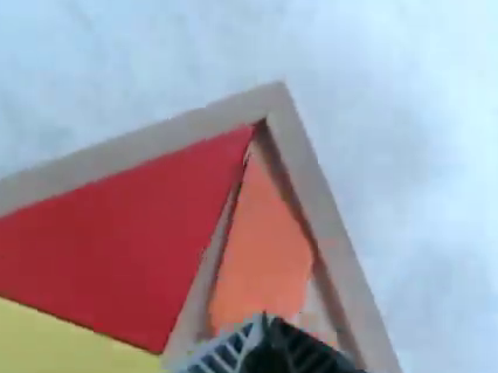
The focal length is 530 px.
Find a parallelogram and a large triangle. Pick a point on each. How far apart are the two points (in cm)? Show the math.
Parallelogram: at (265, 257), depth ≈ 14.6 cm
Large triangle: at (101, 239), depth ≈ 13.6 cm
Gap across the image ≈ 4.2 cm
Depth gap = 14.6 − 13.6 = 1.0 cm
Total distance = √(gap across the image² + depth gap²) = √(4.2² + 1.0²) = 4.3 cm
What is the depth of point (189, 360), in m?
0.103
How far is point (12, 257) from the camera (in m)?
0.132
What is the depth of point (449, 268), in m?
0.163
